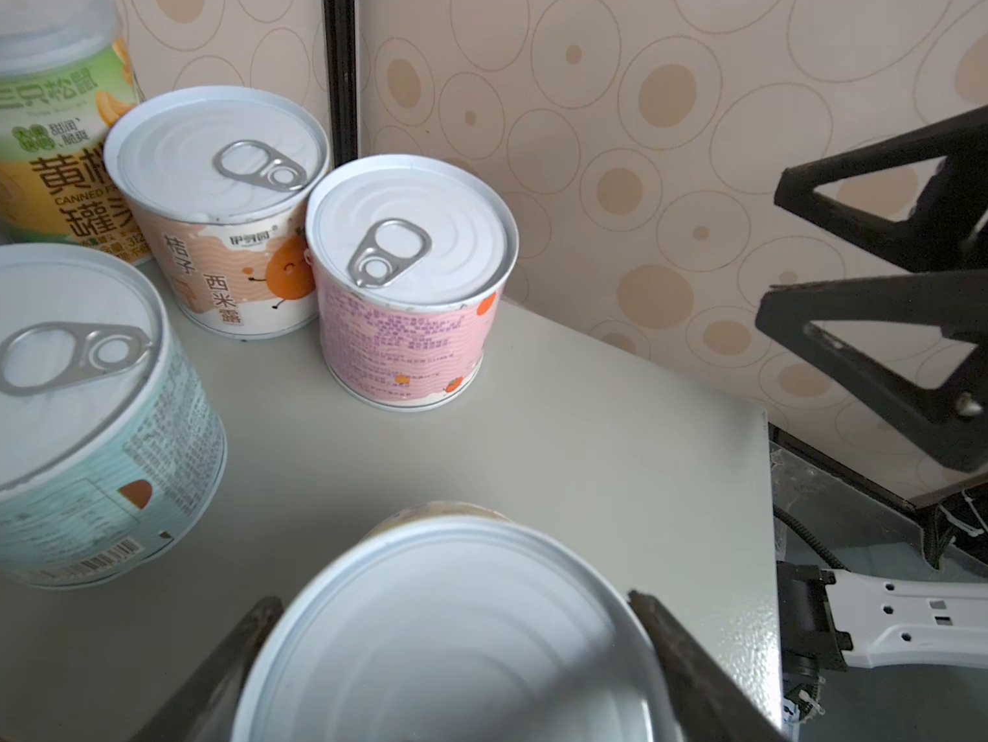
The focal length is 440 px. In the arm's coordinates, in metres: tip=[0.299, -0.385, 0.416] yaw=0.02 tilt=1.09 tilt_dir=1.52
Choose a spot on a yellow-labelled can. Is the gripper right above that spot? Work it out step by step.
Yellow-labelled can: at (446, 656)
Where the gripper would land: (452, 623)
Error right in the image: about -0.003 m
Error up in the image: about -0.006 m
Image right, in the arm's axes = (cos(yaw), sin(yaw)) = (cos(0.02), sin(0.02)) = (1.000, 0.020)
Image up, in the arm's axes = (-sin(yaw), cos(yaw)) = (-0.020, 1.000)
Move = error right * image right + error up * image up = -0.003 * (1.000, 0.020) + (-0.006) * (-0.020, 1.000) = (-0.003, -0.006) m
Goal = tip + move = (0.299, -0.385) + (-0.003, -0.006) = (0.296, -0.391) m
Length of the move = sqrt((-0.003)^2 + (-0.006)^2) = 0.007 m
Lined up (within 0.02 m)? 0.007 < 0.02, so yes
